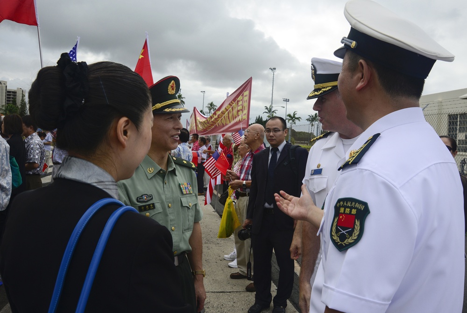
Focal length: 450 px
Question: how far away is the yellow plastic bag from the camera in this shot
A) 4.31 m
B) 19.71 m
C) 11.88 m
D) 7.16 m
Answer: A)

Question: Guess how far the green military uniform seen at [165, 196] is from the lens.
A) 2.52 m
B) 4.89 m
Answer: A)

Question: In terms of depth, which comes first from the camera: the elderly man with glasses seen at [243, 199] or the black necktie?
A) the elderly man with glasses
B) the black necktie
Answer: B)

